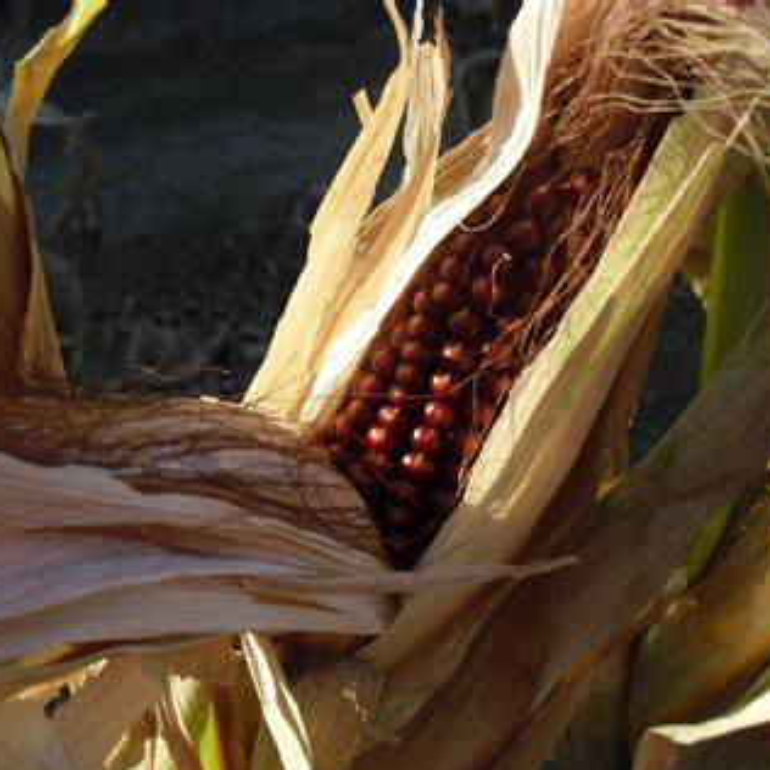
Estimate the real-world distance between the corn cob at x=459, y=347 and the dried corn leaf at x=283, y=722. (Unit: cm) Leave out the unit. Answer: 10.9
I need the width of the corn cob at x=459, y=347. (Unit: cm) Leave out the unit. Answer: 3.6
